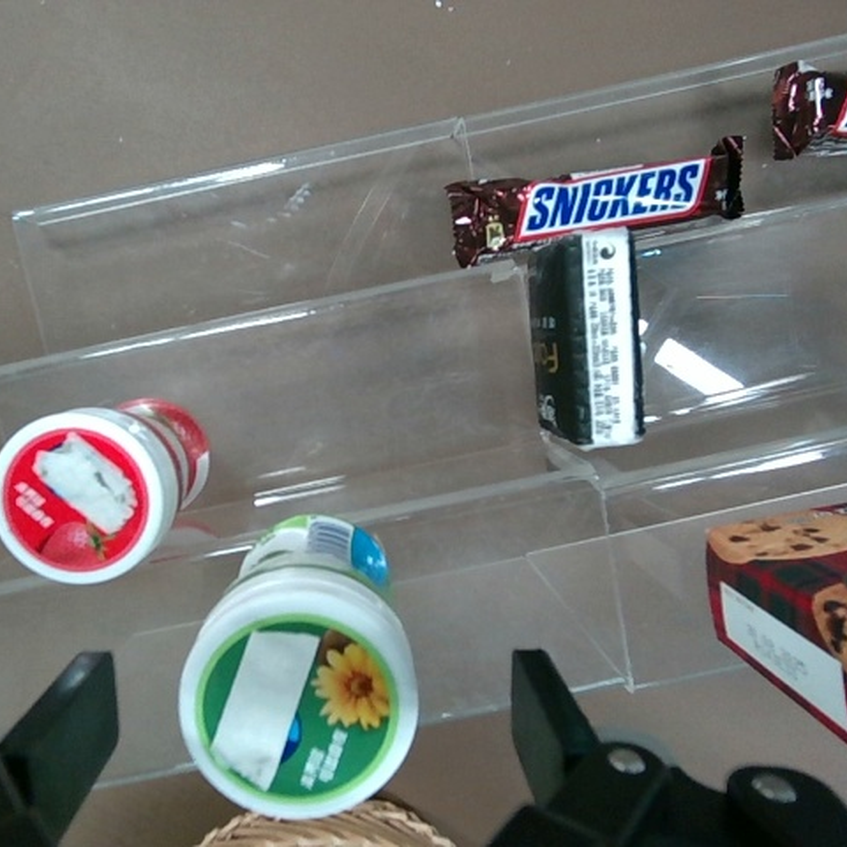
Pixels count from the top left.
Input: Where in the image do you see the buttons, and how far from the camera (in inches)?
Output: No buttons in view, so I can't say.
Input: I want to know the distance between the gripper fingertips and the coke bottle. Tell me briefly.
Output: No coke bottle in view, so I can't say.
